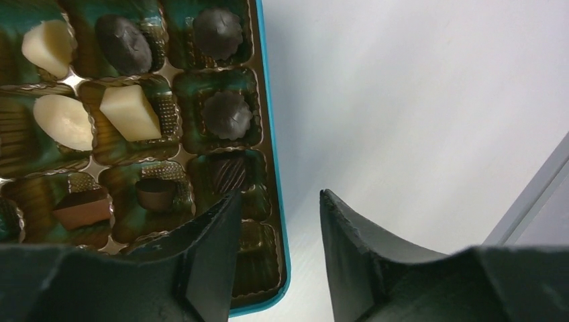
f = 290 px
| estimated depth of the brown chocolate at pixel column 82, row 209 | 16.4 cm. |
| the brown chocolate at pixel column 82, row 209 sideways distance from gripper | 11.3 cm to the left. |
